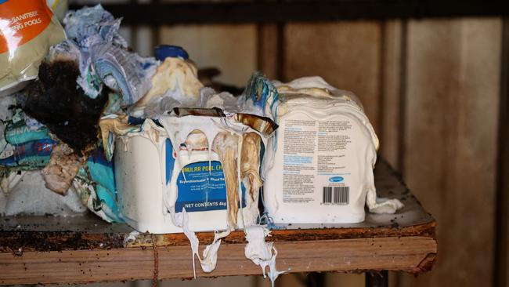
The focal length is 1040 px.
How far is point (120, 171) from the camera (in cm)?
140.3
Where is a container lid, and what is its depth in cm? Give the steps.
Position in the image: (170, 52)
Opposite edges: (153, 51), (188, 54)
Apparent size = √((188 - 153)² + (54 - 51)²) = 35 px
Physical size ≈ 5.0 cm
Depth = focal length × physical size / apparent size = 1040 × 5.0 / 35 = 148.6 cm
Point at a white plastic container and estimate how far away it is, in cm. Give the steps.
Position in the image: (322, 157)
Opposite edges: (312, 77), (328, 223)
Apparent size = √((328 - 312)² + (223 - 77)²) = 147 px
Physical size ≈ 19.7 cm
Depth = focal length × physical size / apparent size = 1040 × 19.7 / 147 = 139.4 cm
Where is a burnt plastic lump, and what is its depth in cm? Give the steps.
Position in the image: (65, 105)
Opposite edges: (39, 68), (94, 148)
Apparent size = √((94 - 39)² + (148 - 68)²) = 97 px
Physical size ≈ 13.4 cm
Depth = focal length × physical size / apparent size = 1040 × 13.4 / 97 = 143.7 cm
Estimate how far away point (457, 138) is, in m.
2.238
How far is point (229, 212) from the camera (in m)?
1.367
